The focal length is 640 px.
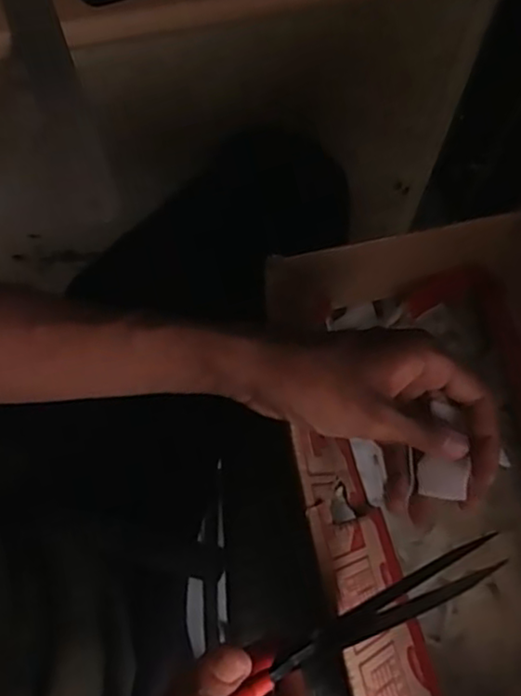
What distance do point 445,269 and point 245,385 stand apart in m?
0.190

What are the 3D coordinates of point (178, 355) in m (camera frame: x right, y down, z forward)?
(-0.040, 0.001, 0.318)

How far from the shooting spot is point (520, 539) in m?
0.467

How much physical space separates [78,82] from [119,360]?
262 mm

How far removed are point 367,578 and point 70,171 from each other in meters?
0.434

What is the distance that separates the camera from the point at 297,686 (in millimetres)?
343

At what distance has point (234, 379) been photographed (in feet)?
1.039

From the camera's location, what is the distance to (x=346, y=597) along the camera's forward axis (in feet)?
1.135

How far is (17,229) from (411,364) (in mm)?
487

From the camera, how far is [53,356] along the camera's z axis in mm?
327

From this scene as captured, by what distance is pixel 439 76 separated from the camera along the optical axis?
1.748 feet

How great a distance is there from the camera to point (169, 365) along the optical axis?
1.060 feet

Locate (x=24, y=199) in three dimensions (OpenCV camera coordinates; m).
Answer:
(-0.227, -0.148, 0.616)

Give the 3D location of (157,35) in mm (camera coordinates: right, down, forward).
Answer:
(-68, -211, 415)

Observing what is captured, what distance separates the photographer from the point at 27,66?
1.457ft

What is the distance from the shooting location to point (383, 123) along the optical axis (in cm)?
58.7

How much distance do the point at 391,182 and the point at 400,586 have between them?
49.1 cm
